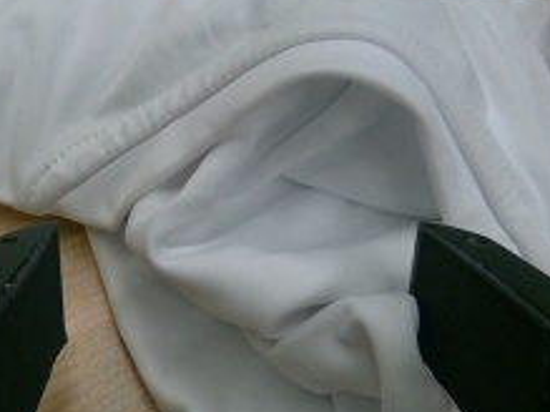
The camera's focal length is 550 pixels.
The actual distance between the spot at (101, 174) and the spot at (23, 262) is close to 3.0 cm.
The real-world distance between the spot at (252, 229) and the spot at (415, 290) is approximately 3.0 cm.
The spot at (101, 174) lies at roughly 10.2 cm from the camera.
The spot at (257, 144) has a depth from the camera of 9.8 cm.
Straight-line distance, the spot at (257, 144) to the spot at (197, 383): 4.4 cm.
